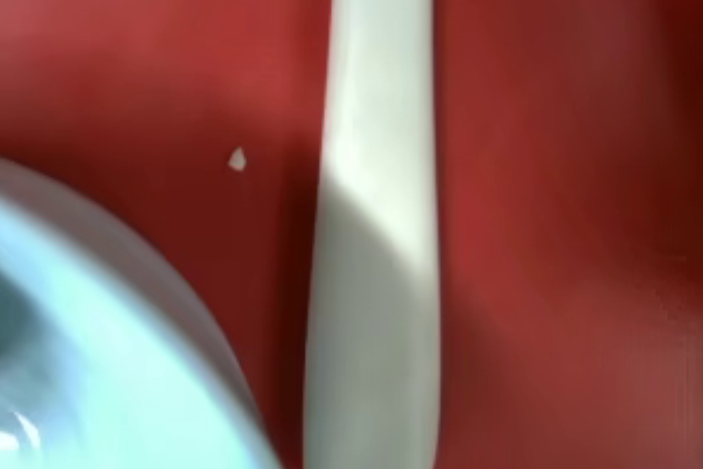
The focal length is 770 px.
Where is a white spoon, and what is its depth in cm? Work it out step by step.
Position in the image: (372, 318)
Opposite edges: (318, 198), (434, 198)
Apparent span = 434 - 318 = 116 px
Actual span: about 1.7 cm
Depth = focal length * actual span / apparent span = 770 * 1.7 / 116 = 11.3 cm
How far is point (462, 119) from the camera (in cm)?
11.1
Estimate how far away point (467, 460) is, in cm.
13.6
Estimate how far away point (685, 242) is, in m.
0.123
